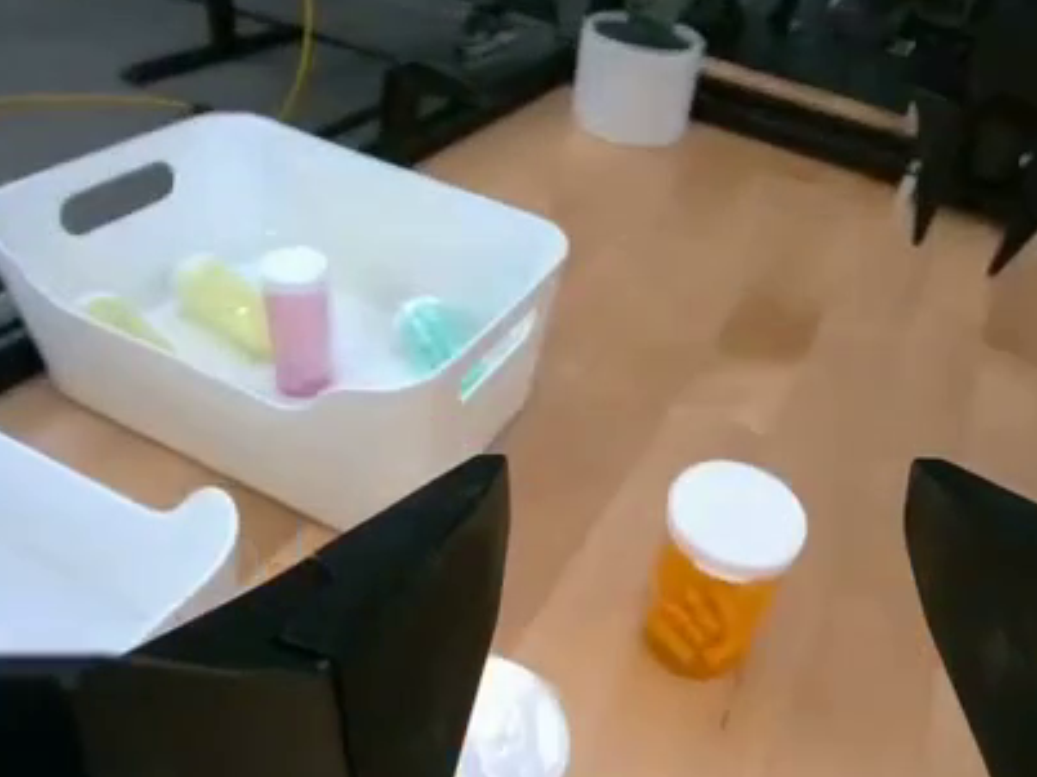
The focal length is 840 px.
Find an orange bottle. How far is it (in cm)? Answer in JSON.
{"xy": [739, 527], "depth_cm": 25.7}
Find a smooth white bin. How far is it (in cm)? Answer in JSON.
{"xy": [344, 450], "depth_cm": 28.0}
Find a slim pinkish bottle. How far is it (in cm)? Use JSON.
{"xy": [292, 267], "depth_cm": 32.6}
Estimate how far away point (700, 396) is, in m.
0.413
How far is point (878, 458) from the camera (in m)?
0.399
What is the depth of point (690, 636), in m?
0.276
